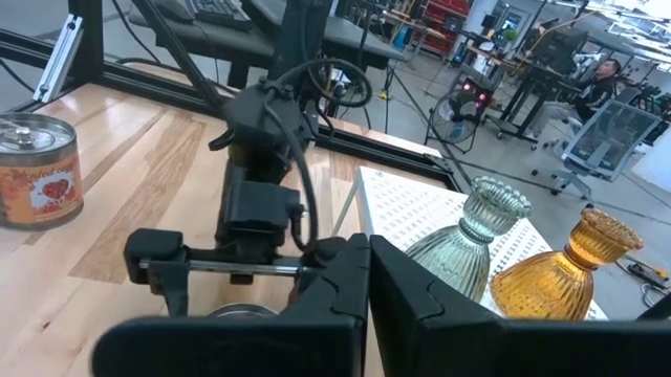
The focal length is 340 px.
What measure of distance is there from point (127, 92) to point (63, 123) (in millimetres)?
313

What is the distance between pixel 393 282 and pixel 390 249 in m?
0.019

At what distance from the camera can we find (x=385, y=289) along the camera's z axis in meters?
0.078

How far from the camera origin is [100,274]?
1.051 ft

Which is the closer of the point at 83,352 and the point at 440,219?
the point at 83,352

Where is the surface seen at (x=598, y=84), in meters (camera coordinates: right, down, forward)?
(3.062, -1.252, 3.977)

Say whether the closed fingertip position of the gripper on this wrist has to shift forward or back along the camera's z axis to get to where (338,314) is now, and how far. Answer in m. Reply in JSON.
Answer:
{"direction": "back", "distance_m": 0.050}

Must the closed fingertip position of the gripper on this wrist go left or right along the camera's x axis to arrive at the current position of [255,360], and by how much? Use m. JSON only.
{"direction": "left", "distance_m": 0.019}

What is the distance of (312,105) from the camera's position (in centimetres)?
69.0

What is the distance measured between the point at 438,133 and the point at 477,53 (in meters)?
1.297

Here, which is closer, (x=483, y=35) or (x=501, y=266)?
(x=501, y=266)

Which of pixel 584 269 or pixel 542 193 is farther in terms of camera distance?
pixel 542 193

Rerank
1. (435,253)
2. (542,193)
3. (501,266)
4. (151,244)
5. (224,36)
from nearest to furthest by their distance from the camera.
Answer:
1. (435,253)
2. (151,244)
3. (501,266)
4. (224,36)
5. (542,193)

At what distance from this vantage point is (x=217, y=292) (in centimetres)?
34.8

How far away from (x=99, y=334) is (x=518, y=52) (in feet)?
16.066

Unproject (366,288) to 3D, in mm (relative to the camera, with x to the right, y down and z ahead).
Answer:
(6, 20, 71)

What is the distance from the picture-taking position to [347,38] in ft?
3.326

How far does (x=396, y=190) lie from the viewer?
0.360 meters

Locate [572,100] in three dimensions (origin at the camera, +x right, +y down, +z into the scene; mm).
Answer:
(2854, -1101, 4102)

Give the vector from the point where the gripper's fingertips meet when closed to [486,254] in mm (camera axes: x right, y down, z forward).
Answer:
(86, 23, 111)

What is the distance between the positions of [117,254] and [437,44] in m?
4.927

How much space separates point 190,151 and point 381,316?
51.8 cm

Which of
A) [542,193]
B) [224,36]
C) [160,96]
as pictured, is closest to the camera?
[160,96]

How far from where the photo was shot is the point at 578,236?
0.789ft

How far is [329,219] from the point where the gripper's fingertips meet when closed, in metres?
0.404

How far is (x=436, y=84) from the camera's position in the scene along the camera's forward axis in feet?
14.325

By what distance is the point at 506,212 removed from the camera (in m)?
0.192
